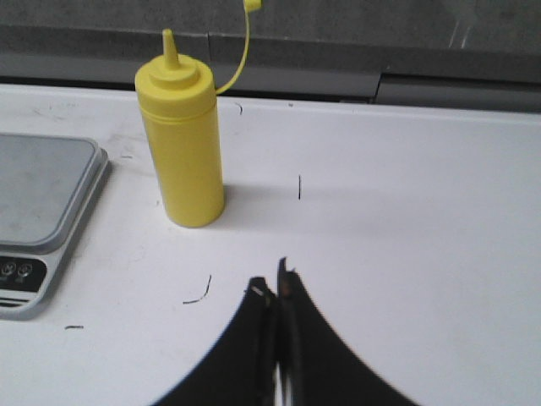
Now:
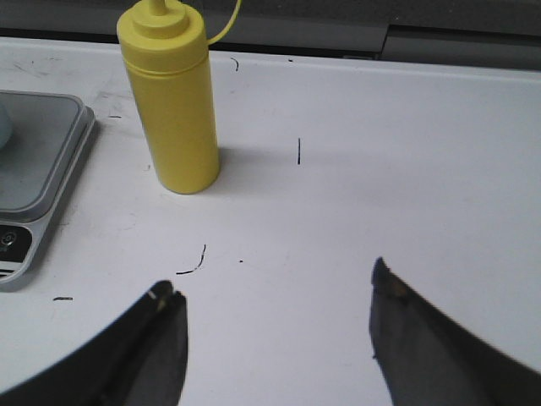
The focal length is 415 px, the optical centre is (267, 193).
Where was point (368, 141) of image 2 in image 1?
[363, 179]
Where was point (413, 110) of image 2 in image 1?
[406, 150]
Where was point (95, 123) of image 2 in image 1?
[108, 163]
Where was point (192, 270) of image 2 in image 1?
[198, 299]
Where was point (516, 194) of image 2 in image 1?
[505, 229]
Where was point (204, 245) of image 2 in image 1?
[210, 276]
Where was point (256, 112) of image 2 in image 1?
[258, 152]
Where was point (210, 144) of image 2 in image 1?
[216, 181]
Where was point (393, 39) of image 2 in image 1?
[386, 85]
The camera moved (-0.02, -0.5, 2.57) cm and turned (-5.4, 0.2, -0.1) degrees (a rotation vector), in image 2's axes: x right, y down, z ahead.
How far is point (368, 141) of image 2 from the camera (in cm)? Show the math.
Match in image 1: (363, 179)
Lens distortion: small
Without the rotation = (363, 179) rotated by (5.4, -0.2, 0.1) degrees = (362, 140)
Parallax in x = 362 - 368 = -6 px, too small to triangulate
Estimated depth ≈ 46.0 cm
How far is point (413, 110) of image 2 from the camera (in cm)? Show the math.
Match in image 1: (406, 150)
Lens distortion: small
Without the rotation = (406, 150) rotated by (5.4, -0.2, 0.1) degrees = (406, 110)
Parallax in x = 406 - 413 = -7 px, too small to triangulate
Estimated depth ≈ 49.2 cm
